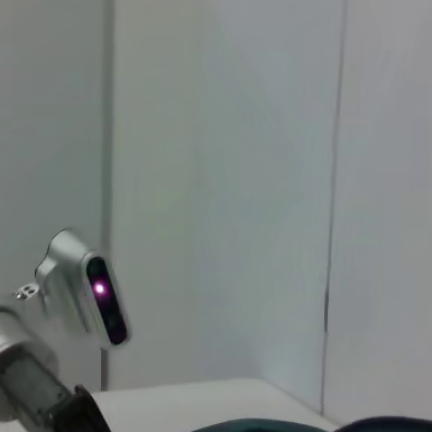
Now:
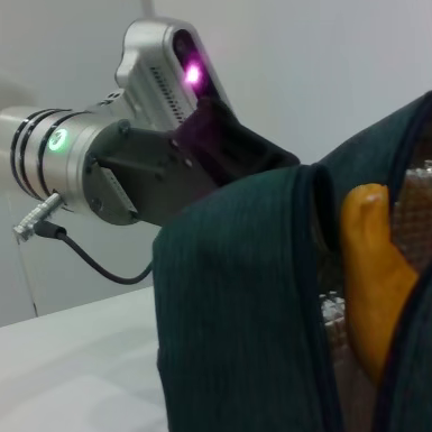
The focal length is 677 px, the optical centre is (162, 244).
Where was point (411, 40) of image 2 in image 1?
[312, 234]
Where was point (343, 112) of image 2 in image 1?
[251, 269]
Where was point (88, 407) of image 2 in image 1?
out of view
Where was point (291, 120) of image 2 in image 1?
[208, 257]
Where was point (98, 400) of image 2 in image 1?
out of view
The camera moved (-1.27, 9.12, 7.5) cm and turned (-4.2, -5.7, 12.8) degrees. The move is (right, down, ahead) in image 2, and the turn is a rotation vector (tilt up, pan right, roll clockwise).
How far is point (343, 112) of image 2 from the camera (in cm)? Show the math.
In image 1: (251, 269)
Lens distortion: small
Without the rotation = (251, 269) rotated by (4.2, 5.7, -12.8) degrees = (318, 191)
Parallax in y = 191 − 112 = 79 px
Pixels from centre = 191 − 244 = -53 px
Depth = (focal length × move down − pixels from centre × move ahead) ÷ parallax = (677 × 9.12 − (-53) × 7.5) ÷ 79 = (6174.24 − (-397.5)) ÷ 79 = 6571.74 ÷ 79 = 83.2 cm
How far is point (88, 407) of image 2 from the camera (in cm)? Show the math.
In image 1: out of view, so can't triangulate
Depth ≈ 51.4 cm
